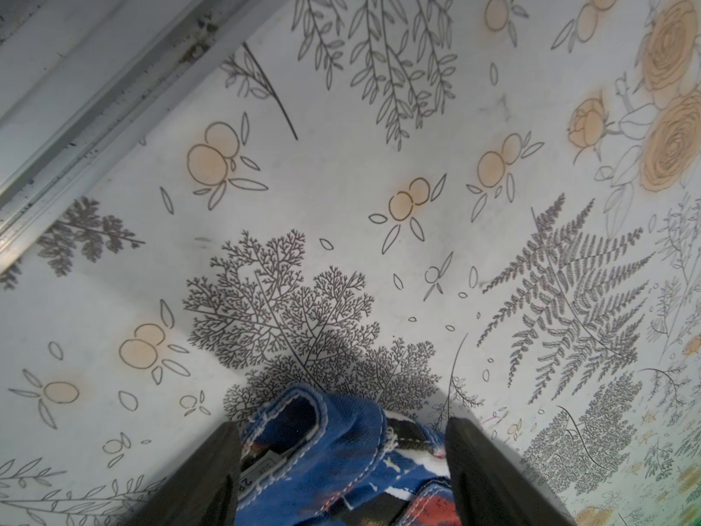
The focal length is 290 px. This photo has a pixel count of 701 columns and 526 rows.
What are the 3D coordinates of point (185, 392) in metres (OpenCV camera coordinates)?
(-0.060, 0.044, 0.105)

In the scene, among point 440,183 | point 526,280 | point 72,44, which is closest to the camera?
point 72,44

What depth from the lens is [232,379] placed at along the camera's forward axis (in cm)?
10.9

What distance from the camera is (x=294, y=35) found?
80 millimetres

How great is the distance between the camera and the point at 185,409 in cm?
10.7

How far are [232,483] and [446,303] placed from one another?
101 millimetres

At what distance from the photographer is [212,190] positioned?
8.5 centimetres

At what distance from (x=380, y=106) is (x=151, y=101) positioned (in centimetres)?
6.5

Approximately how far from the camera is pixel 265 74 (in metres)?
0.081

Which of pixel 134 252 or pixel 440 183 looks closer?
pixel 134 252

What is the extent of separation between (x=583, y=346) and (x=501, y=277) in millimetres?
94

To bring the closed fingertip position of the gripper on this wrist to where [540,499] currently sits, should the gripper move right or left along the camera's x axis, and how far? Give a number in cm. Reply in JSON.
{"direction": "right", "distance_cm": 4.5}

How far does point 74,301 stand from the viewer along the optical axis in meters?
0.083

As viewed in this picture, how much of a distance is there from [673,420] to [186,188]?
428 millimetres

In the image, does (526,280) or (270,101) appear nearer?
(270,101)

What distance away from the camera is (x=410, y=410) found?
15.1 centimetres

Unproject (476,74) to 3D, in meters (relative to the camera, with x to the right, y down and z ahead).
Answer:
(0.041, -0.058, 0.100)

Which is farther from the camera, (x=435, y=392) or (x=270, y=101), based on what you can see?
(x=435, y=392)

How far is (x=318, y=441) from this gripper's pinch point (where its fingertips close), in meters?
0.016

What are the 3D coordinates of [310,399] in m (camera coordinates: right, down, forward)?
(-0.015, 0.046, 0.106)

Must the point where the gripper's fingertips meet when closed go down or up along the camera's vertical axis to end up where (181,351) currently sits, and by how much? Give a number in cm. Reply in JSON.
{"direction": "up", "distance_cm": 2.2}

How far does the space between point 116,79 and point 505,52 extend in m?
0.117

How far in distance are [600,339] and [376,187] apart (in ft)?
0.594

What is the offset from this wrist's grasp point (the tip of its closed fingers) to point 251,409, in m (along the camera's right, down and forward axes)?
(-0.037, 0.005, 0.023)

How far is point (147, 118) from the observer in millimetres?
77

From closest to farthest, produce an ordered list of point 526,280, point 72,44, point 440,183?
point 72,44, point 440,183, point 526,280

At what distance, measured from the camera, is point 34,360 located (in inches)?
3.33
